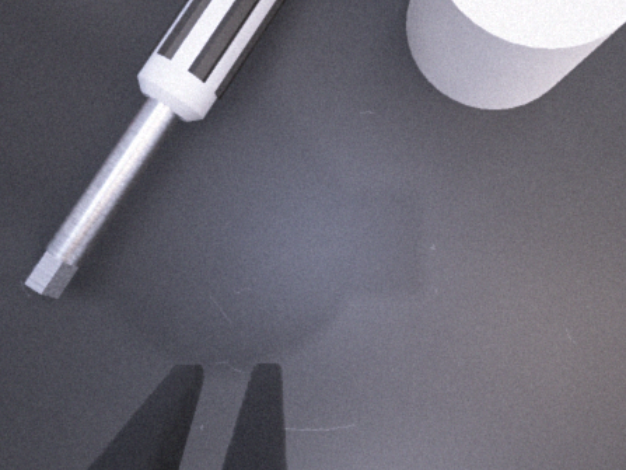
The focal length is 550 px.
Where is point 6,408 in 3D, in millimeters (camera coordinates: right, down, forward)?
(-82, 46, 156)

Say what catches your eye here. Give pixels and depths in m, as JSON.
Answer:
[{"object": "screwdriver", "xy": [181, 82], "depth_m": 0.140}]

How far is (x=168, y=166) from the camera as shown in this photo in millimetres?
159

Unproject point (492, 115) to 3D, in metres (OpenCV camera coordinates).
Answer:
(0.052, -0.035, 0.155)

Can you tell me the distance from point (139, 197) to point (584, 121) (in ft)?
0.425

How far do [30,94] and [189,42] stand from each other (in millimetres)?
55

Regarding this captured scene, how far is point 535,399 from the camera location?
0.149m

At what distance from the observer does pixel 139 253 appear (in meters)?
0.157

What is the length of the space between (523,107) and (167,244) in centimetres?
10.9

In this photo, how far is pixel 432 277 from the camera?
15.2cm

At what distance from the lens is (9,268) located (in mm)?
159

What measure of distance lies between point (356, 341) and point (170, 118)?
0.078 metres

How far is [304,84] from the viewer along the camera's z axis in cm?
15.8

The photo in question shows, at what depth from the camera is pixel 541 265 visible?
0.151 metres

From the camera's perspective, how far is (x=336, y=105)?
15.7 cm
